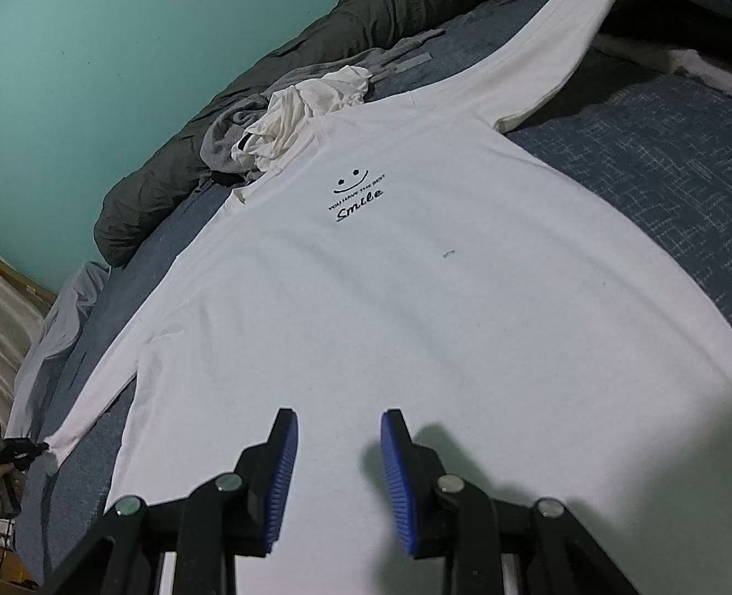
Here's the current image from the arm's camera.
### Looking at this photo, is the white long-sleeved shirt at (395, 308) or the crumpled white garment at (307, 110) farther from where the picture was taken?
the crumpled white garment

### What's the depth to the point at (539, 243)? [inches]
approximately 6.1 inches

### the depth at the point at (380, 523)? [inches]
approximately 4.5 inches

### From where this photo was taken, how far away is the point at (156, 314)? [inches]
approximately 17.3 inches

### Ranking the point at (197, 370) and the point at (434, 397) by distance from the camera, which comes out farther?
the point at (197, 370)

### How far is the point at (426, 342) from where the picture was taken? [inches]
approximately 6.4 inches

